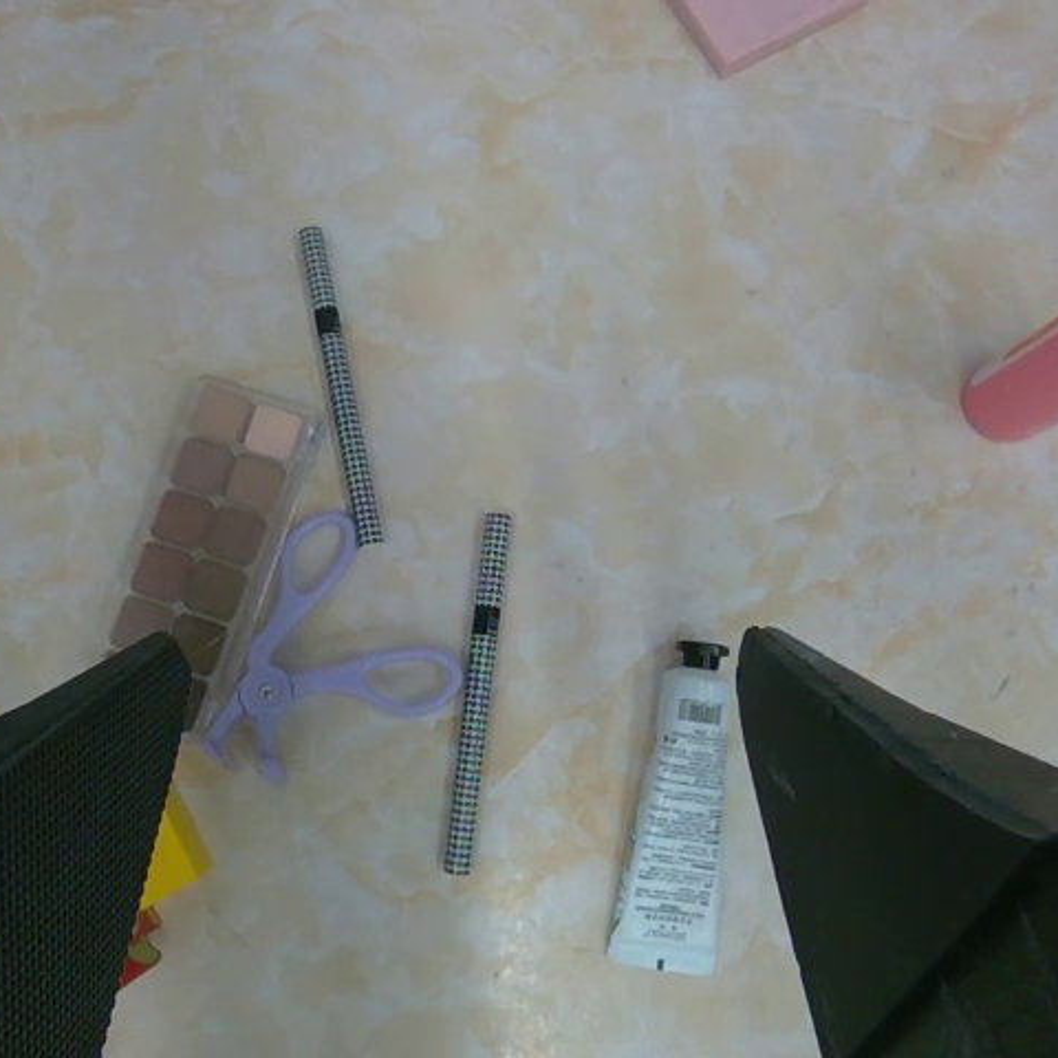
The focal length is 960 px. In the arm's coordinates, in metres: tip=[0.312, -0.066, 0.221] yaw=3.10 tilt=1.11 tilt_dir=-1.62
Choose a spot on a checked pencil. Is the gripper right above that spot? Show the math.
Checked pencil: pixel (477, 688)
Spot straight below the gripper: (457, 718)
Offset right in the picture: about 0.008 m
Offset up in the picture: about 0.010 m
Picture right, in the arm's axes = (cos(yaw), sin(yaw)) = (cos(3.10), sin(3.10)) = (-0.999, 0.042)
Picture up, in the arm's axes = (-sin(yaw), cos(yaw)) = (-0.042, -0.999)
Move = offset right * picture right + offset up * picture up = 0.008 * (-0.999, 0.042) + 0.010 * (-0.042, -0.999) = (-0.008, -0.010) m
Target = tip + move = (0.312, -0.066) + (-0.008, -0.010) = (0.304, -0.076) m
Length of the move = sqrt((-0.008)^2 + (-0.010)^2) = 0.013 m
Lined up (within 0.02 m)? 0.013 < 0.02, so yes
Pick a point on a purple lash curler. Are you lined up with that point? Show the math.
Purple lash curler: pixel (267, 691)
Spot straight below the gripper: (457, 718)
Offset right in the picture: about -0.065 m
Offset up in the picture: about 0.008 m
Picture right, in the arm's axes = (cos(yaw), sin(yaw)) = (cos(3.10), sin(3.10)) = (-0.999, 0.042)
Picture up, in the arm's axes = (-sin(yaw), cos(yaw)) = (-0.042, -0.999)
Move = offset right * picture right + offset up * picture up = -0.065 * (-0.999, 0.042) + 0.008 * (-0.042, -0.999) = (0.065, -0.011) m
Target = tip + move = (0.312, -0.066) + (0.065, -0.011) = (0.377, -0.077) m
Length of the move = sqrt(0.065^2 + (-0.011)^2) = 0.066 m
Lined up (within 0.02 m)? 0.066 >= 0.02, so no
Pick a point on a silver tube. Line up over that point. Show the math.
Silver tube: pixel (673, 812)
Spot straight below the gripper: (457, 718)
Offset right in the picture: about 0.074 m
Offset up in the picture: about -0.033 m
Picture right, in the arm's axes = (cos(yaw), sin(yaw)) = (cos(3.10), sin(3.10)) = (-0.999, 0.042)
Picture up, in the arm's axes = (-sin(yaw), cos(yaw)) = (-0.042, -0.999)
Move = offset right * picture right + offset up * picture up = 0.074 * (-0.999, 0.042) + (-0.033) * (-0.042, -0.999) = (-0.073, 0.036) m
Target = tip + move = (0.312, -0.066) + (-0.073, 0.036) = (0.239, -0.030) m
Length of the move = sqrt((-0.073)^2 + 0.036^2) = 0.081 m
Lined up before moving (within 0.02 m)? 0.081 >= 0.02, so no
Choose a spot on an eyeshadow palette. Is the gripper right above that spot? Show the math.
Eyeshadow palette: pixel (217, 519)
Spot straight below the gripper: (457, 718)
Offset right in the picture: about -0.089 m
Offset up in the picture: about 0.072 m
Picture right, in the arm's axes = (cos(yaw), sin(yaw)) = (cos(3.10), sin(3.10)) = (-0.999, 0.042)
Picture up, in the arm's axes = (-sin(yaw), cos(yaw)) = (-0.042, -0.999)
Move = offset right * picture right + offset up * picture up = -0.089 * (-0.999, 0.042) + 0.072 * (-0.042, -0.999) = (0.086, -0.076) m
Target = tip + move = (0.312, -0.066) + (0.086, -0.076) = (0.398, -0.142) m
Length of the move = sqrt(0.086^2 + (-0.076)^2) = 0.115 m
Lined up (within 0.02 m)? 0.115 >= 0.02, so no
